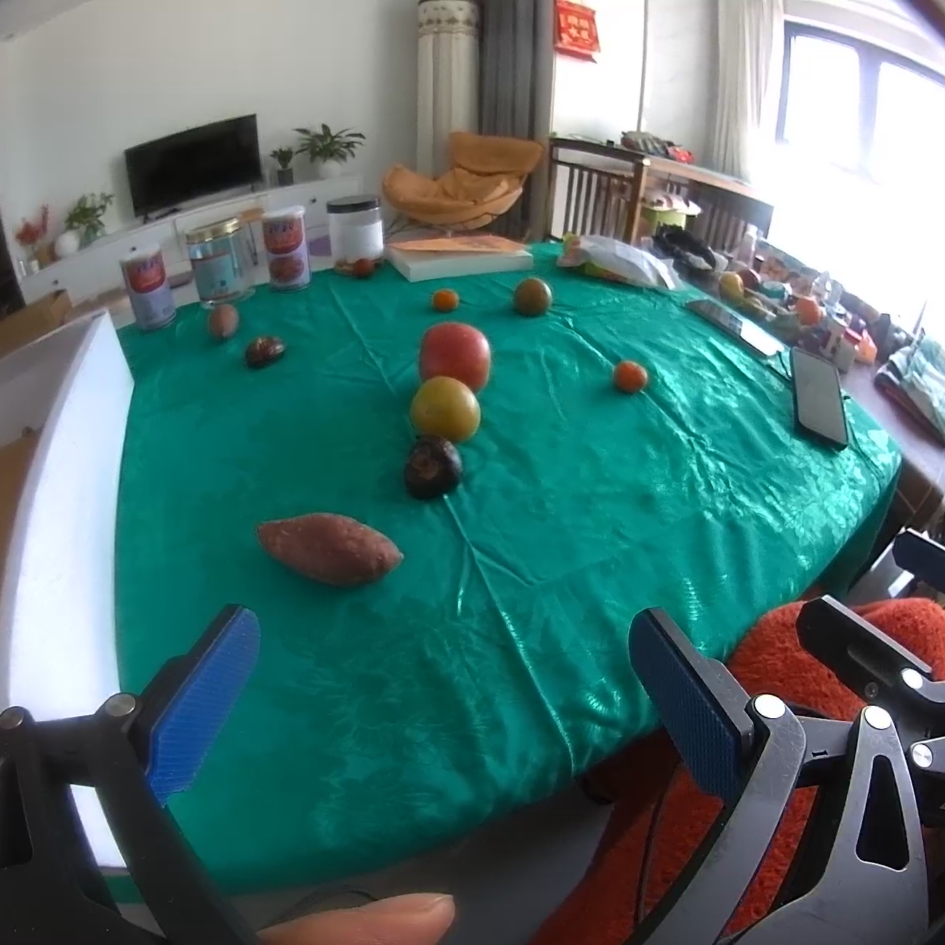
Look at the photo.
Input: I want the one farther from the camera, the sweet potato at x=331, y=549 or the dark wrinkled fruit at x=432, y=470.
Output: the dark wrinkled fruit
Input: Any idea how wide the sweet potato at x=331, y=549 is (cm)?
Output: about 3.9 cm
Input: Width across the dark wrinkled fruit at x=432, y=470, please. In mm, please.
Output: about 39 mm
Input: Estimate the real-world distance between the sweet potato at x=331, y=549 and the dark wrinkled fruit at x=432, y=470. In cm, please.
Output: about 9.3 cm
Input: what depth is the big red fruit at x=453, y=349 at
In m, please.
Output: about 0.350 m
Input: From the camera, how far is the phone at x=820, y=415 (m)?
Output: about 0.377 m
